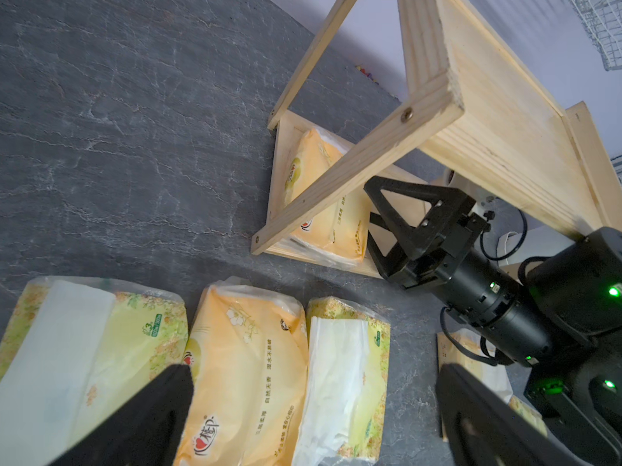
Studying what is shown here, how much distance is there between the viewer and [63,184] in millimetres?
215

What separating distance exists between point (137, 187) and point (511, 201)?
0.300 metres

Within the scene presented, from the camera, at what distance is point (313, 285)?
1.033 ft

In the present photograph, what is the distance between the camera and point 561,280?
0.586ft

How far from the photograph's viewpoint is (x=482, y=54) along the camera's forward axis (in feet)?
0.645

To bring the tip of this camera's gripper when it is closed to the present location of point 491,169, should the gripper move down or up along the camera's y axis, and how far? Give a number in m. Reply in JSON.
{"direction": "up", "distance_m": 0.083}

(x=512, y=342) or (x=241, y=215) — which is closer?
(x=512, y=342)

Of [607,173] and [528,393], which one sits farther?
[607,173]

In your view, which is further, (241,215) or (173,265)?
(241,215)

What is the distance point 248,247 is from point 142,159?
13.1 cm

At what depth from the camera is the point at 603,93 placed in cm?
52.1

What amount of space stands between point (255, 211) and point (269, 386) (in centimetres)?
16.8

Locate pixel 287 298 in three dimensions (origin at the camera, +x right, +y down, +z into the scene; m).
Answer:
(-0.023, 0.061, 0.259)

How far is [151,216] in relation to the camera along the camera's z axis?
24.3 cm

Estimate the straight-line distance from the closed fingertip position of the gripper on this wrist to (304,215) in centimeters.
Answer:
12.6

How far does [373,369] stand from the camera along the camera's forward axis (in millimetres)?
274

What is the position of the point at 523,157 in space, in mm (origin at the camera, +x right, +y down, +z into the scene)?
(145, -48, 179)

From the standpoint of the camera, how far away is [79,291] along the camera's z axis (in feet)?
0.557

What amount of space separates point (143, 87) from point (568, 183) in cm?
40.3

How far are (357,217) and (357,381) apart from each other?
15.5cm

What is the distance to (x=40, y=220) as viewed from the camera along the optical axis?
0.202 m

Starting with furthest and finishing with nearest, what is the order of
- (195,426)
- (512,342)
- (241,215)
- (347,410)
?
(241,215) > (347,410) > (512,342) > (195,426)

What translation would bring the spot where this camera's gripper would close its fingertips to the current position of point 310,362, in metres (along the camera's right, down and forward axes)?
(-0.001, 0.059, 0.140)

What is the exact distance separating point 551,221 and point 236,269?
0.859ft

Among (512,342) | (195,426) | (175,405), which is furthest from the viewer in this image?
(512,342)

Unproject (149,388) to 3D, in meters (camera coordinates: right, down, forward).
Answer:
(-0.050, 0.045, 0.081)

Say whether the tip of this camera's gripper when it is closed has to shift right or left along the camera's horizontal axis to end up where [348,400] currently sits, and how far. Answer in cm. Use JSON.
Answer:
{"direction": "right", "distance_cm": 3.5}
